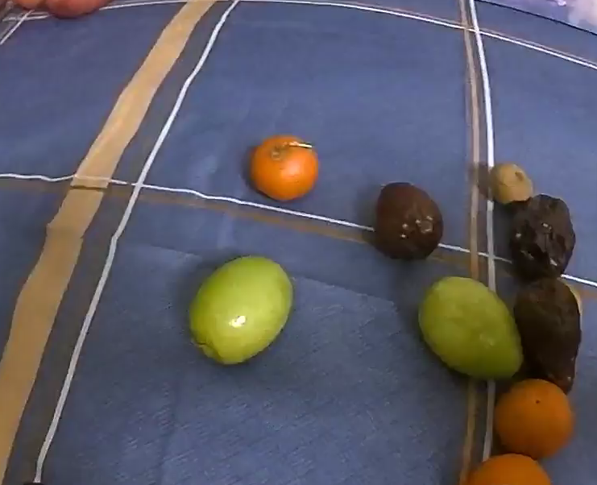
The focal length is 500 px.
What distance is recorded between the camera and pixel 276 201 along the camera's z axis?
266 mm

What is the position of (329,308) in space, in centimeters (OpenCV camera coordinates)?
(1.4, 3.1, 23.0)

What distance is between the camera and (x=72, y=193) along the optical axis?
0.903 feet

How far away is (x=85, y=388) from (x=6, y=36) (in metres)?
0.40

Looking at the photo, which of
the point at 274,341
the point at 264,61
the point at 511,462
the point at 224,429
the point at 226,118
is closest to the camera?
the point at 511,462

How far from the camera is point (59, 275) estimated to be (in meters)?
0.24

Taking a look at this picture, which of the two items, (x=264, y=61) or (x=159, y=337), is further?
(x=264, y=61)

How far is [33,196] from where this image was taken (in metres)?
0.28

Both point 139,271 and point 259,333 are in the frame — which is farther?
point 139,271

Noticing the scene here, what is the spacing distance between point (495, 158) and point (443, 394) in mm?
154

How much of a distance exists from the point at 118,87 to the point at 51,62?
0.09 m

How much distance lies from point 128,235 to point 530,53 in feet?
1.09

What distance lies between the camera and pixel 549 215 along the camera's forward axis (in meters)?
0.23

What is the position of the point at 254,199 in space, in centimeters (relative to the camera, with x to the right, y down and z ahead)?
(-2.3, -2.4, 26.7)

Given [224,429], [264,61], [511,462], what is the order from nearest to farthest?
[511,462], [224,429], [264,61]

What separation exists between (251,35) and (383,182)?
17.1 cm

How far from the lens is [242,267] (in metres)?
0.21

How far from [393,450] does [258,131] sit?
7.75 inches

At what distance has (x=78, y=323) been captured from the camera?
0.23 metres

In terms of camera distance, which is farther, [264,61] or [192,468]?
[264,61]

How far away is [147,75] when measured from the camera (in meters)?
0.34

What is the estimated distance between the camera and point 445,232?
255 mm

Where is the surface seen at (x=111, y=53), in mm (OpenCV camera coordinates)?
(-144, -158, 358)
